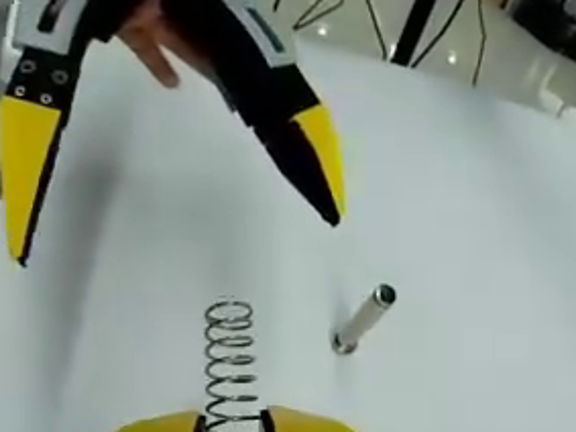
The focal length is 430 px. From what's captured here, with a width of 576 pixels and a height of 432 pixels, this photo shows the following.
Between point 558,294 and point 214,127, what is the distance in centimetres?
33.1

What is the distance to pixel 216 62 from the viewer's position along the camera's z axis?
0.189 metres

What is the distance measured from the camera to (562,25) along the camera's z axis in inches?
141.06

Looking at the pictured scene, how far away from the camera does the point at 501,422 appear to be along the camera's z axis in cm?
23.1

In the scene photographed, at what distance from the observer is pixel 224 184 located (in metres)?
0.300

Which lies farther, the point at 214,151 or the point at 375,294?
the point at 214,151

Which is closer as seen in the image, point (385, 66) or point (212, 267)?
point (212, 267)

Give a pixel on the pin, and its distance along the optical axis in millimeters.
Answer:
(363, 320), 214 millimeters

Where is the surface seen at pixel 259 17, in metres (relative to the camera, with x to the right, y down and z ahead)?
(-0.010, -0.088, 0.177)

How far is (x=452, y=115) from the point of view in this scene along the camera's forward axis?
46.3 centimetres

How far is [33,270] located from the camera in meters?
0.216

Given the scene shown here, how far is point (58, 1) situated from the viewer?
0.124 meters

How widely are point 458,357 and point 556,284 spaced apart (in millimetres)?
154

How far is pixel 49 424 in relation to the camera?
0.166m

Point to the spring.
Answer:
(233, 365)

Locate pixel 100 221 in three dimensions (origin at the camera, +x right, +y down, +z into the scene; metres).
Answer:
(-0.117, 0.003, 0.252)

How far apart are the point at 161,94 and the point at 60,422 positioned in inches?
10.84

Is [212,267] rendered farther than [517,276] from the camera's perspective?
No

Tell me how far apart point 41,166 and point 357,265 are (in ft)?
0.696
